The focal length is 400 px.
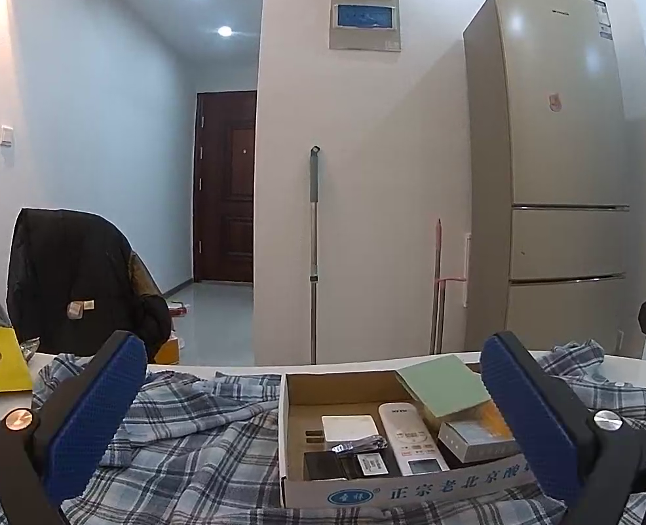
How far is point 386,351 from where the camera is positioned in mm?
1755

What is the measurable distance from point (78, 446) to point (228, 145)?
451.1cm

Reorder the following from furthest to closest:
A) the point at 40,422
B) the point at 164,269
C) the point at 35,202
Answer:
the point at 164,269 → the point at 35,202 → the point at 40,422

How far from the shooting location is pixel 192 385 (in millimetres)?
442

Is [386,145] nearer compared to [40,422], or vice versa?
[40,422]

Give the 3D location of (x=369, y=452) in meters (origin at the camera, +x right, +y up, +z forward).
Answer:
(0.040, -0.164, 0.318)

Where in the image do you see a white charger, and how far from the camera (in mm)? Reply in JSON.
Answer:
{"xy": [352, 430], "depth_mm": 347}

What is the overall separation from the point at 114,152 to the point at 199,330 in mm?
1479

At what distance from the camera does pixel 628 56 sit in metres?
1.252

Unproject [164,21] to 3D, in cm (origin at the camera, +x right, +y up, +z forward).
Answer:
(-135.0, 200.9, 277.1)

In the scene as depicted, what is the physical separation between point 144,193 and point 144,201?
68 millimetres

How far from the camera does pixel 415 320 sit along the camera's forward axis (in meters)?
1.739

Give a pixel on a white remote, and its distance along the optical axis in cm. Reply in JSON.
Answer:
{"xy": [411, 440], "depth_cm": 33.5}

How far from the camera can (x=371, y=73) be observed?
1.622 metres

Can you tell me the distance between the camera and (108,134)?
2489 mm

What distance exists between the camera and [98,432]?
0.078m

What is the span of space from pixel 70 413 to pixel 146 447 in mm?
310

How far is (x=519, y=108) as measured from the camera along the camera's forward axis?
1.144 meters

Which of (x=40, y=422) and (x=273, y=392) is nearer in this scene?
(x=40, y=422)
